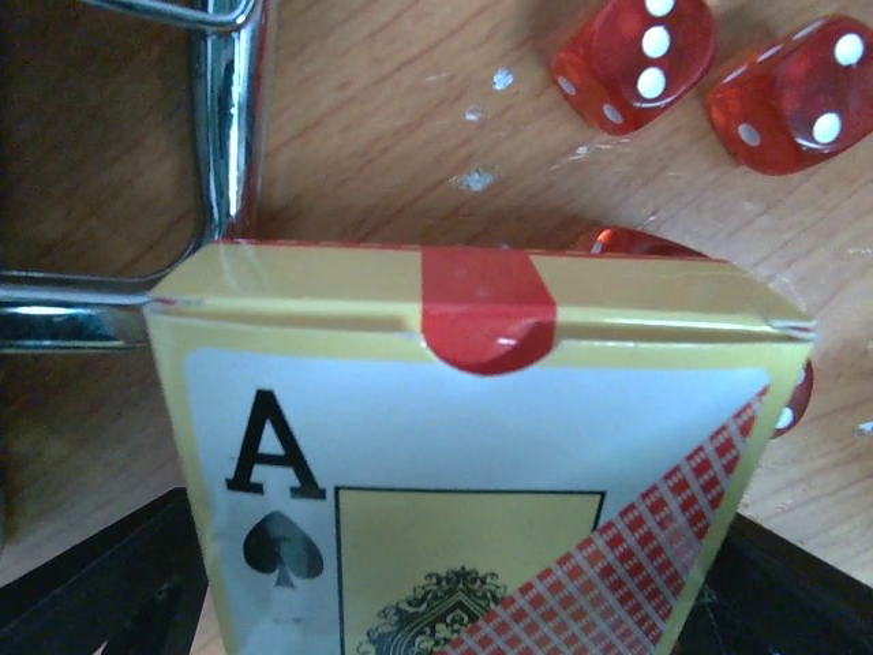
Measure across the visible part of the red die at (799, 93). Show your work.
Real size ≈ 1.8 cm
Endpoints: (774, 44), (833, 156)
Apparent size = sqrt((833 - 774)^2 + (156 - 44)^2) = 127 px
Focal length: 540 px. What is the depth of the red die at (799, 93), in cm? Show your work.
Depth = focal length * real size / apparent size = 540 * 1.8 / 127 = 7.7 cm
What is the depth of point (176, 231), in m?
0.085
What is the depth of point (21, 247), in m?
0.085
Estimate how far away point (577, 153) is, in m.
0.085
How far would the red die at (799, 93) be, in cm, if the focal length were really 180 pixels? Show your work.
Depth = focal length * real size / apparent size = 180 * 1.8 / 127 = 2.6 cm
